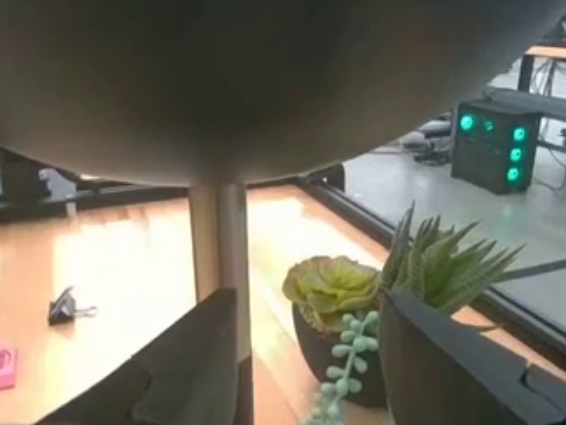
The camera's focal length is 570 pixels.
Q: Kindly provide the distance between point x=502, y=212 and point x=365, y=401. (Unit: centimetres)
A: It comes to 275.7 cm.
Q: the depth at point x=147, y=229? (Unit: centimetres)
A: About 67.4 cm.
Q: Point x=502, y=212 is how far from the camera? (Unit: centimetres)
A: It's roughly 291.4 cm from the lens.
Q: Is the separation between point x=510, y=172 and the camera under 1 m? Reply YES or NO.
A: NO
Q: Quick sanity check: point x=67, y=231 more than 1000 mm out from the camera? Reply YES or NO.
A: NO
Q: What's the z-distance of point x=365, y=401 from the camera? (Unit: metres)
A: 0.368 m or so.
